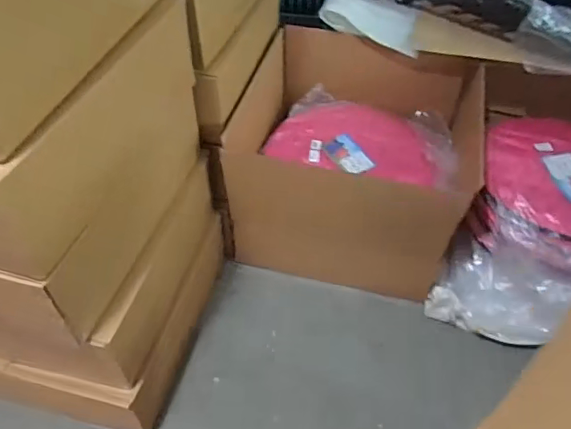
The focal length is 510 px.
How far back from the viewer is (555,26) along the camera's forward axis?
1390mm

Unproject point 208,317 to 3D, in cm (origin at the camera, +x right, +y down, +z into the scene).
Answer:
(-22.8, 30.7, 151.8)

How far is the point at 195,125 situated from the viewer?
132.2 centimetres

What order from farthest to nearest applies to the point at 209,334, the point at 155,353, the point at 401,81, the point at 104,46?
the point at 401,81, the point at 209,334, the point at 155,353, the point at 104,46

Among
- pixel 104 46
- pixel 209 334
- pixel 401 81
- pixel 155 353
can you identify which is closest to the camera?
pixel 104 46

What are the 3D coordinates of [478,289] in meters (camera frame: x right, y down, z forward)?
(0.557, 0.217, 1.471)

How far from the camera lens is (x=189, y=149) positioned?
4.355 feet

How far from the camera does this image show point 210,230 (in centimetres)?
150.3

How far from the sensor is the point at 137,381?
1207 millimetres

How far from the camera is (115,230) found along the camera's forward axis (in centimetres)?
106.3

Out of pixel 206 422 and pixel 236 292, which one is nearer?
pixel 206 422

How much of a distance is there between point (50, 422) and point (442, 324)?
3.635 feet

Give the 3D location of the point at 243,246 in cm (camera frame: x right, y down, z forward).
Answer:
(-13.5, 10.2, 163.8)

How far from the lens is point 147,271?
1.199 m

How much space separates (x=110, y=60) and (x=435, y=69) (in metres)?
1.172

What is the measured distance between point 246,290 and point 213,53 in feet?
2.263

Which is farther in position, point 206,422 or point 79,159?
point 206,422

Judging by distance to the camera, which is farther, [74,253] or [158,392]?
[158,392]

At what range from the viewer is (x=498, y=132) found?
154.8 cm

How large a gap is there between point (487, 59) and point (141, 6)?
3.527 feet

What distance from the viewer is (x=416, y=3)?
1.703 meters

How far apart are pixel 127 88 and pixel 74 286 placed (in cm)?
39.1

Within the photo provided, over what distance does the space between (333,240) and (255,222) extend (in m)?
0.255
